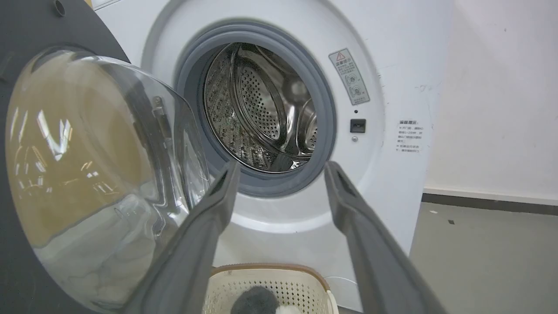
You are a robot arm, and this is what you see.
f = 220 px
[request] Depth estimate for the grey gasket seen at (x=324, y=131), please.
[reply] 13.7 inches
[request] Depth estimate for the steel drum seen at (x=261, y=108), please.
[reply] 31.5 inches
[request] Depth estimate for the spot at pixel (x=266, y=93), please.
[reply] 30.2 inches
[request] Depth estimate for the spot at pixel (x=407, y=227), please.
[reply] 13.8 inches
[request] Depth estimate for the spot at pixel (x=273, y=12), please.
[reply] 11.9 inches
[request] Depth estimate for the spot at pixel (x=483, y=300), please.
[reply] 19.7 inches
